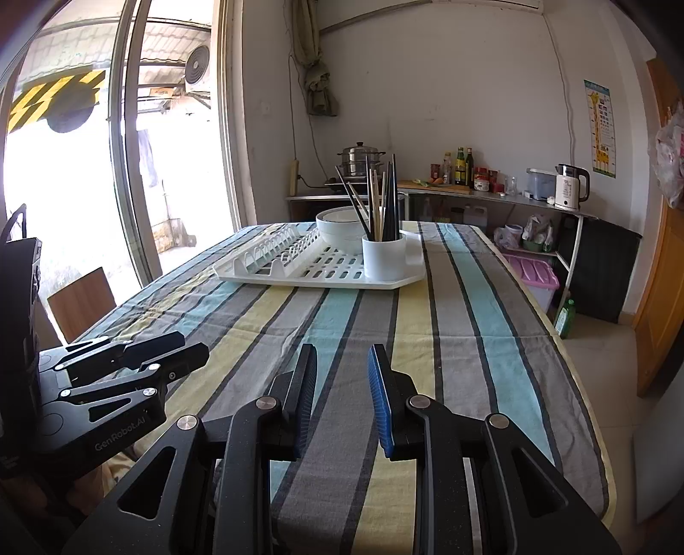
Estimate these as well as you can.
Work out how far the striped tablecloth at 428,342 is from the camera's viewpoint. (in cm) ~27 cm
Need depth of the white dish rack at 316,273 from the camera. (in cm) ~44 cm
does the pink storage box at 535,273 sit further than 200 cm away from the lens no
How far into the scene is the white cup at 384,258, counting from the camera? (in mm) ~373 mm
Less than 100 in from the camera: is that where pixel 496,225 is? yes
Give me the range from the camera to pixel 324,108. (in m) ~1.56 m
